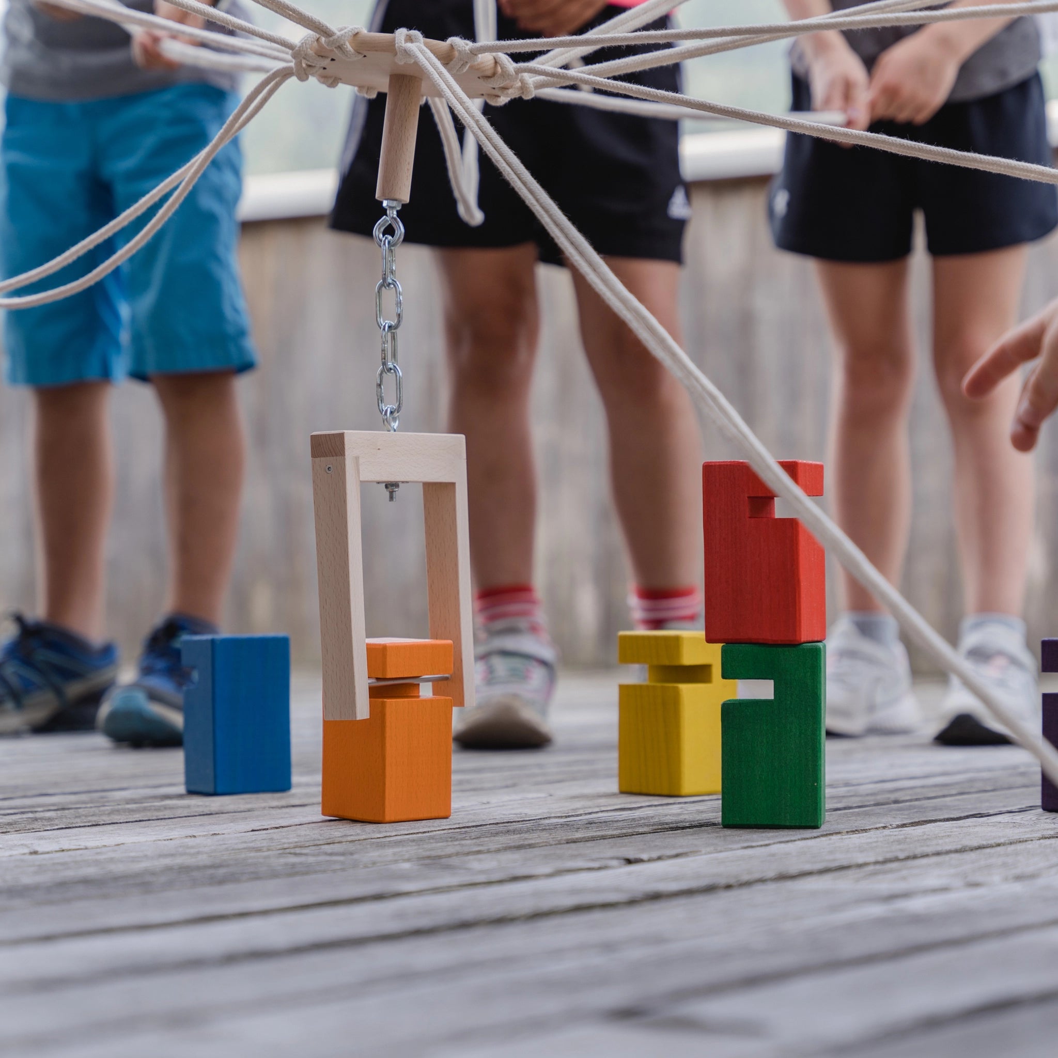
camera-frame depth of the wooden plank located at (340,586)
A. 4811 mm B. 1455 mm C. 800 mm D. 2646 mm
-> B.
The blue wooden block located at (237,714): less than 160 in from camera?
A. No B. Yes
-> B.
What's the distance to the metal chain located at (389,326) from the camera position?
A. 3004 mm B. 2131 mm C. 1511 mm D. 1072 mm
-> C.
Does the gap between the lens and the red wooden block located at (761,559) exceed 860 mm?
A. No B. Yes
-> B.
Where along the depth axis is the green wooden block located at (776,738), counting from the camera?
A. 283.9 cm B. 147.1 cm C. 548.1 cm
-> B.
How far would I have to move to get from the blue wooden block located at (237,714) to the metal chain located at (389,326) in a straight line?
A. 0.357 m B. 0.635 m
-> A.
